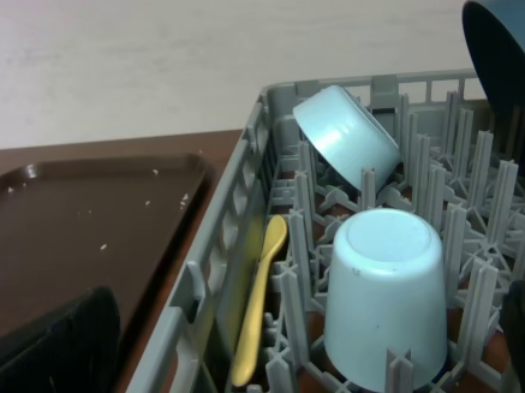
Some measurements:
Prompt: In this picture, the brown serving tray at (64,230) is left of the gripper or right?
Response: Left

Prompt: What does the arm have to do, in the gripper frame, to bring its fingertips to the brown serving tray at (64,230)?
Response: 0.263 meters to the left, 0.160 meters down, 0.286 meters forward

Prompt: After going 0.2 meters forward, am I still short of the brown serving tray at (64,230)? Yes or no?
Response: Yes

